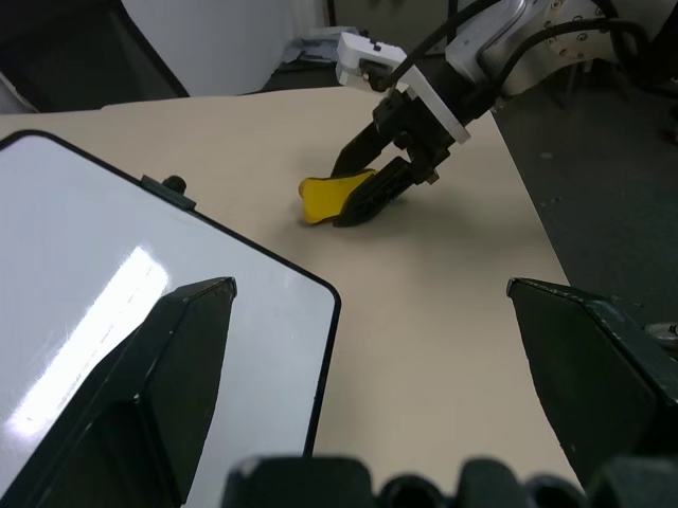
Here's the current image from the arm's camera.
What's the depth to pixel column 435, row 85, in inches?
Roughly 11.7 in from the viewpoint.
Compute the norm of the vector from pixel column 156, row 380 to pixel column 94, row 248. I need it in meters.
My estimate is 0.160 m.
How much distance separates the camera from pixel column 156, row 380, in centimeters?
6.1 cm, roughly.
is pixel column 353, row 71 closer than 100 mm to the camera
Nope.
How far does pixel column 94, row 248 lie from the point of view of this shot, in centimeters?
The depth is 19.3 cm.
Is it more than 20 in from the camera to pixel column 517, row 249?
Nope.
